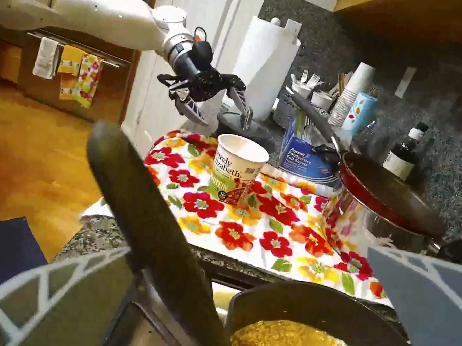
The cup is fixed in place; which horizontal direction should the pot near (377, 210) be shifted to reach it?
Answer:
Left
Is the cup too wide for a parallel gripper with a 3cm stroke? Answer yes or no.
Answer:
Yes
